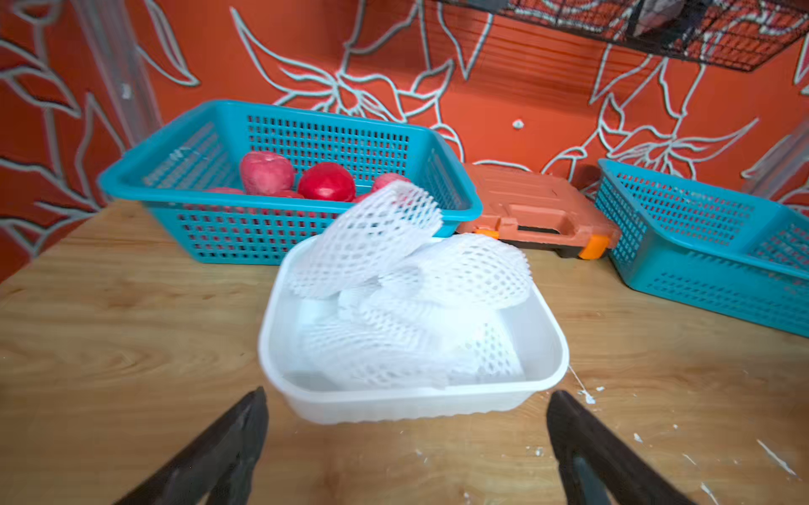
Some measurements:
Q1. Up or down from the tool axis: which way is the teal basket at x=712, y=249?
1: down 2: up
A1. 1

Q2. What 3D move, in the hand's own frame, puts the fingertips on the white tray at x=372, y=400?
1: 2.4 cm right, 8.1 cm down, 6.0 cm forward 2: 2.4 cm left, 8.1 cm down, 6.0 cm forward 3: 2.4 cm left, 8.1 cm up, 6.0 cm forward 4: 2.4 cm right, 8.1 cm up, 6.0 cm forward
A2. 2

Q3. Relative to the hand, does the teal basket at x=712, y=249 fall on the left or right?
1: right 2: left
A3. 1

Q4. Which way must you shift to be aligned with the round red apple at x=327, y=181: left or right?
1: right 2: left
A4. 2

